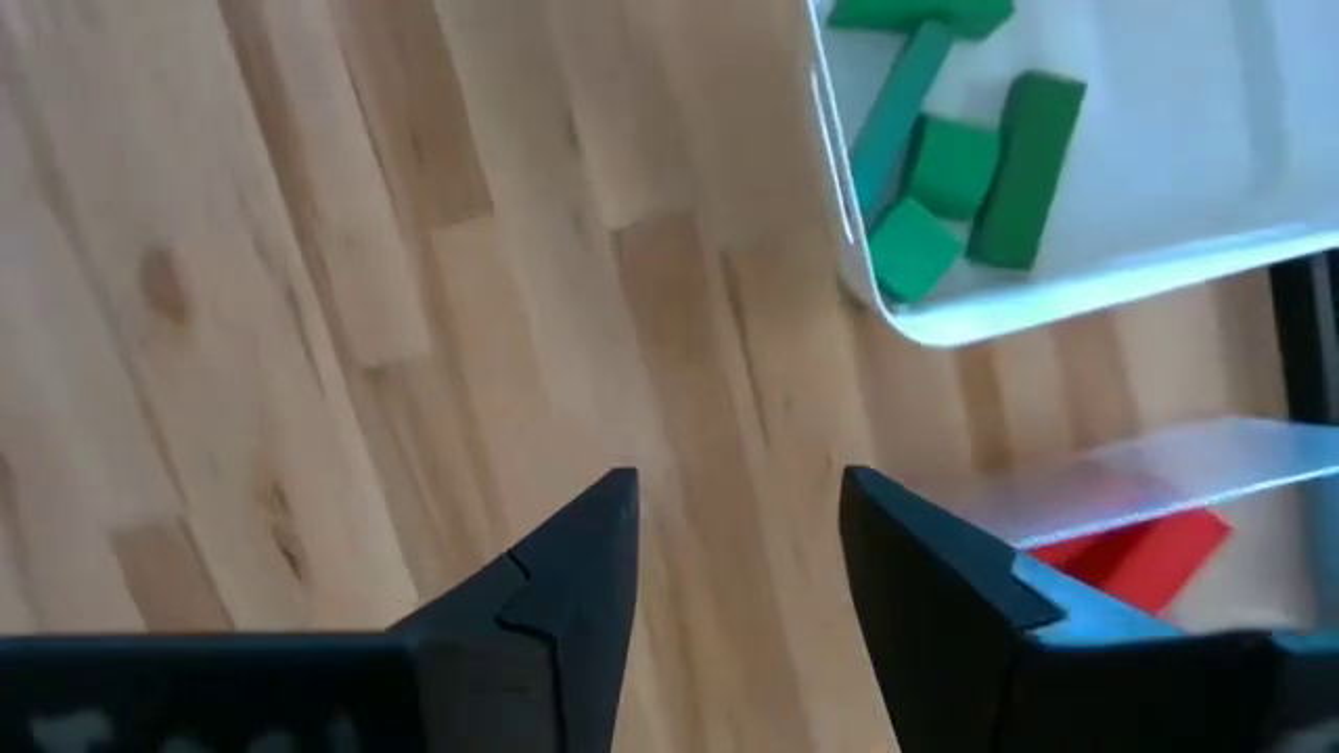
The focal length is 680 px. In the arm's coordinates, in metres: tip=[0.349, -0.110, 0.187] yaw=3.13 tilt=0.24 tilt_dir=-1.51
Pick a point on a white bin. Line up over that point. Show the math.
White bin: pixel (1197, 199)
Where the gripper would land: (715, 370)
Offset right in the picture: about 0.204 m
Offset up in the picture: about 0.073 m
Picture right, in the arm's axes = (cos(yaw), sin(yaw)) = (cos(3.13), sin(3.13)) = (-1.000, 0.012)
Picture up, in the arm's axes = (-sin(yaw), cos(yaw)) = (-0.012, -1.000)
Move = offset right * picture right + offset up * picture up = 0.204 * (-1.000, 0.012) + 0.073 * (-0.012, -1.000) = (-0.205, -0.071) m
Target = tip + move = (0.349, -0.110) + (-0.205, -0.071) = (0.144, -0.181) m
Length of the move = sqrt((-0.205)^2 + (-0.071)^2) = 0.217 m
Lined up to begin with (within 0.02 m)? 0.217 >= 0.02, so no
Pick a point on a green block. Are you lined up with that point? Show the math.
Green block: pixel (1042, 103)
Where the gripper would land: (715, 370)
Offset right in the picture: about 0.128 m
Offset up in the picture: about 0.108 m
Picture right, in the arm's axes = (cos(yaw), sin(yaw)) = (cos(3.13), sin(3.13)) = (-1.000, 0.012)
Picture up, in the arm's axes = (-sin(yaw), cos(yaw)) = (-0.012, -1.000)
Move = offset right * picture right + offset up * picture up = 0.128 * (-1.000, 0.012) + 0.108 * (-0.012, -1.000) = (-0.129, -0.106) m
Target = tip + move = (0.349, -0.110) + (-0.129, -0.106) = (0.220, -0.216) m
Length of the move = sqrt((-0.129)^2 + (-0.106)^2) = 0.167 m
Lined up (within 0.02 m)? 0.167 >= 0.02, so no
